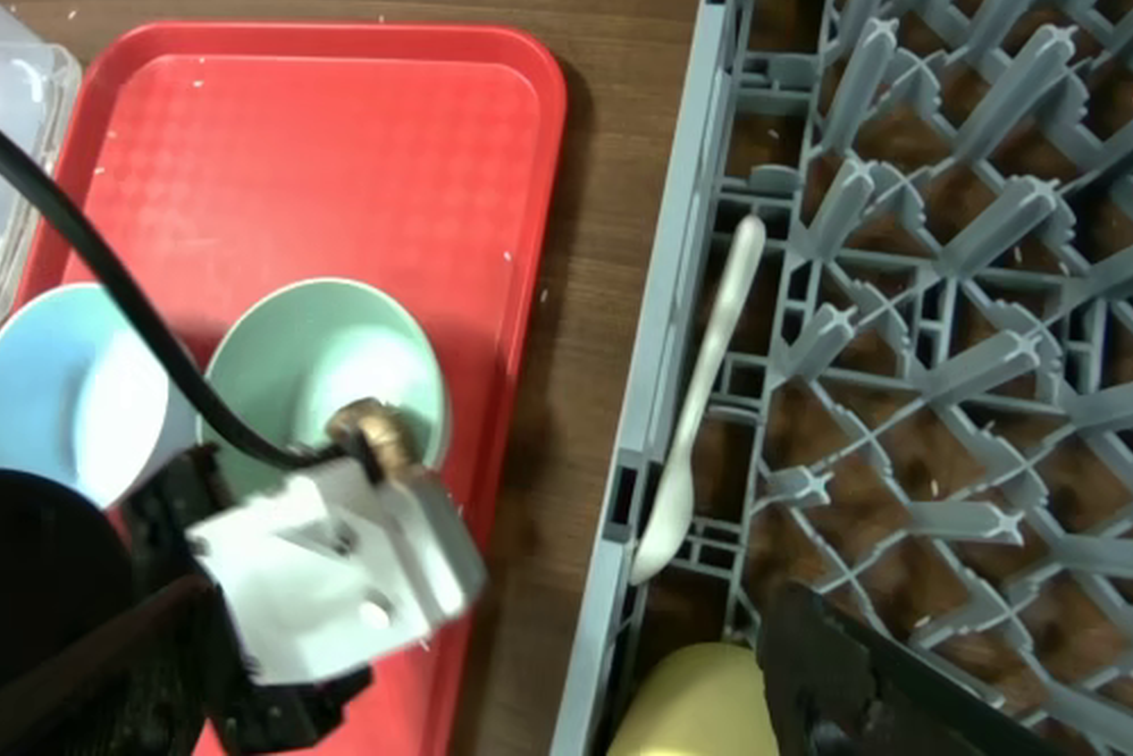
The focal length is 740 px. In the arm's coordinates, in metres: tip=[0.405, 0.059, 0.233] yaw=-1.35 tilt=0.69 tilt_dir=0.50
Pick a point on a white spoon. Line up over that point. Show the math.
White spoon: pixel (668, 521)
Going straight down, the gripper lands at: (586, 559)
Offset right in the picture ≈ 0.026 m
Offset up in the picture ≈ 0.012 m
Picture right, in the arm's axes = (cos(yaw), sin(yaw)) = (cos(-1.35), sin(-1.35)) = (0.219, -0.976)
Picture up, in the arm's axes = (-sin(yaw), cos(yaw)) = (0.976, 0.219)
Move = offset right × picture right + offset up × picture up = 0.026 × (0.219, -0.976) + 0.012 × (0.976, 0.219) = (0.017, -0.023) m
Target = tip + move = (0.405, 0.059) + (0.017, -0.023) = (0.422, 0.036) m
Length of the move = √(0.017² + (-0.023)²) = 0.029 m
Lined up already (within 0.02 m)? 0.029 ≥ 0.02, so no
